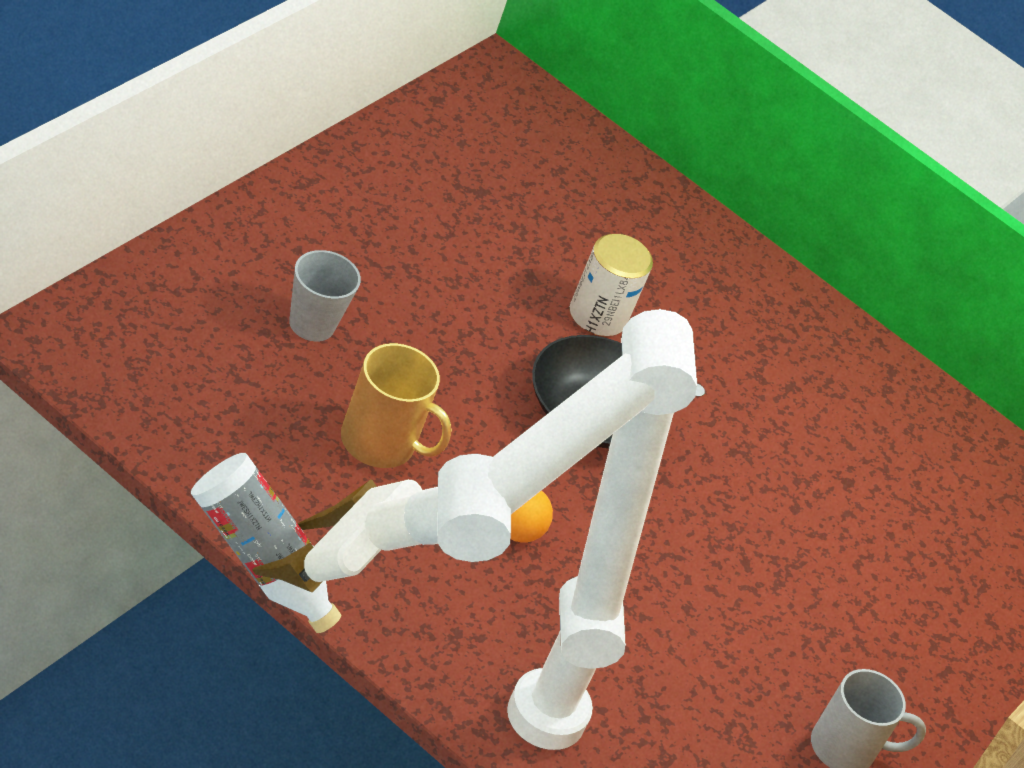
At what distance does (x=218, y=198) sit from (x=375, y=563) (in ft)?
1.866

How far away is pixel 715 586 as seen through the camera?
290.3cm

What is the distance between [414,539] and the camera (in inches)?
90.82

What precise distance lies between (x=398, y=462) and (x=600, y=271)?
36.7 cm

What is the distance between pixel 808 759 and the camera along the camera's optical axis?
9.081 ft

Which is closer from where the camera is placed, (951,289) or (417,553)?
(417,553)

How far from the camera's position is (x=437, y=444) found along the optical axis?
2865mm

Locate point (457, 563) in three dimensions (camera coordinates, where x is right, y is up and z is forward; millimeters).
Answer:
(-60, -197, 2821)

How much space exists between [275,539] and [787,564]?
0.731 meters

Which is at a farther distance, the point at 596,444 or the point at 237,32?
the point at 237,32

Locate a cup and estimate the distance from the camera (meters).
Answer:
[321,293], 3.011 meters

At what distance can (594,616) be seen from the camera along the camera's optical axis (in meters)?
2.546

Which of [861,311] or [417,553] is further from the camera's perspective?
[861,311]

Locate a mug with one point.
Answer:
(862, 721)

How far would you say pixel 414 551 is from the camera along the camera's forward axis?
281.5 centimetres

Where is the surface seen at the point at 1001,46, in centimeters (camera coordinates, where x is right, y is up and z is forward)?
(102.6, 70.7, 539.2)

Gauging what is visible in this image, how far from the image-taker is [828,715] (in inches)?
108.22

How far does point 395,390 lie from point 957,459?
0.726 metres

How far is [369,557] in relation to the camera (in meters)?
2.353
